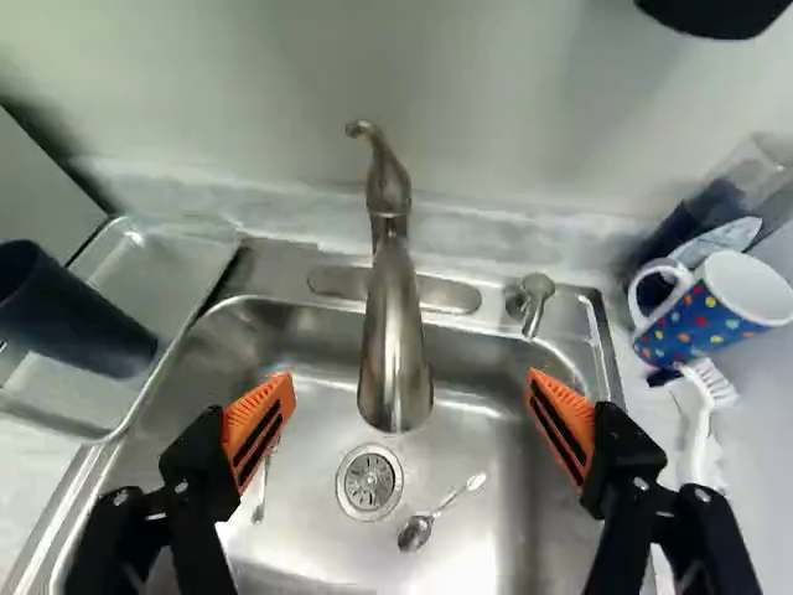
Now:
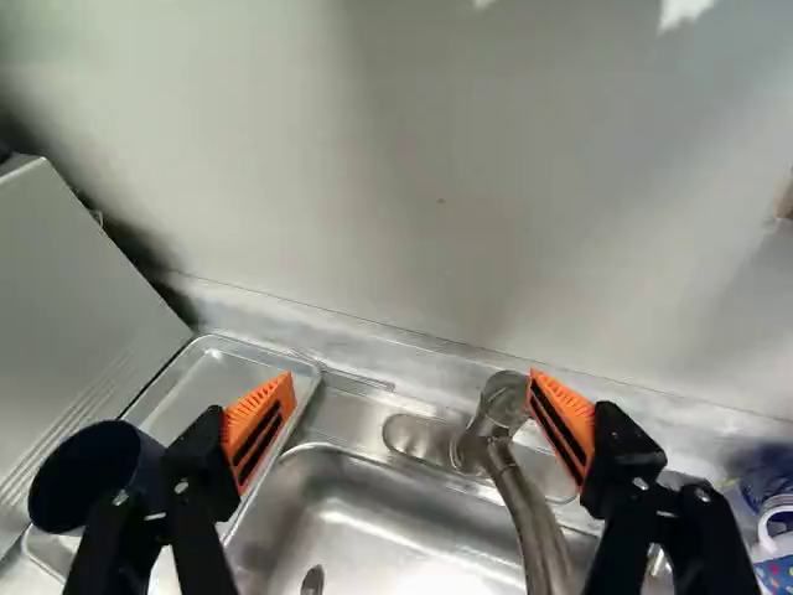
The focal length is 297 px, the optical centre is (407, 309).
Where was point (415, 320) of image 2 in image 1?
[317, 163]
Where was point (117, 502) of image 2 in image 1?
on the gripper
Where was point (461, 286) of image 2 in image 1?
[343, 103]
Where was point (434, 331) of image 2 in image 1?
[339, 174]
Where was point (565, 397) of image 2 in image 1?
on the gripper
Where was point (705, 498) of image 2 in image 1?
on the gripper
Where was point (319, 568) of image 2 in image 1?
hidden
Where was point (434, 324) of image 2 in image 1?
[335, 164]
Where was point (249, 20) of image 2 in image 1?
out of view
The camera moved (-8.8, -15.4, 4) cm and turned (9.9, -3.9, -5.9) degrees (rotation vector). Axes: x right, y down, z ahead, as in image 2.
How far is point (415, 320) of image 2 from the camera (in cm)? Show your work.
Match in image 1: (317, 163)
Lens distortion: small
With the camera's turn undone = (317, 163) rotated by (-9.9, 3.9, 5.9) degrees = (355, 217)
Disparity in y = 217 - 320 = -103 px
Pixels from centre = 217 - 309 = -92 px
Depth = (focal length * move down - pixels from centre * move ahead) / disparity = (297 * (-15.4) - (-92) * 4) / (-103) = (-4573.8 - (-368)) / (-103) = -4205.8 / (-103) = 40.8 cm
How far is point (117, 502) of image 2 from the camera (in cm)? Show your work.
Match in image 1: it moves with the camera, so can't triangulate
Estimated depth ~ 9.7 cm
